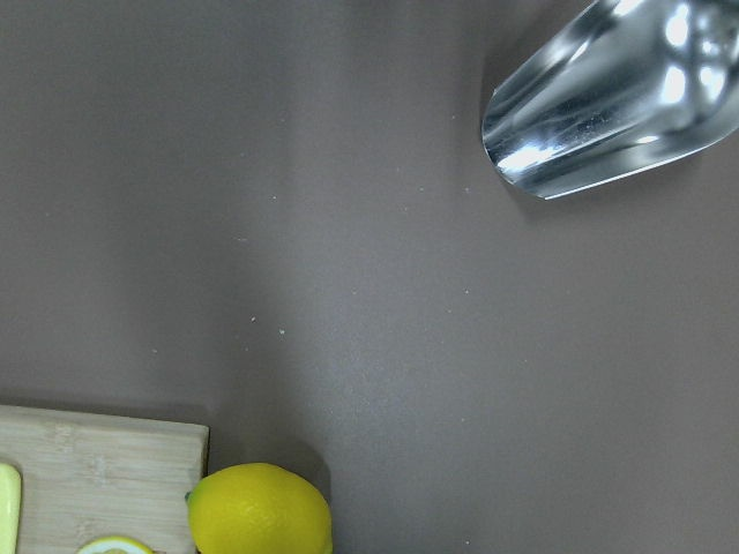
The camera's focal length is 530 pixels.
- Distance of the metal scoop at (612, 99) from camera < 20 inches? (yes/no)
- Yes
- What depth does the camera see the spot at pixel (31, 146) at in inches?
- 12.1 inches
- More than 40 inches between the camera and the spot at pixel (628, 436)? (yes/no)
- No
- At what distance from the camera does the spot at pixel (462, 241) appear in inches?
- 13.1 inches
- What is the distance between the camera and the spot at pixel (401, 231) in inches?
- 12.9 inches
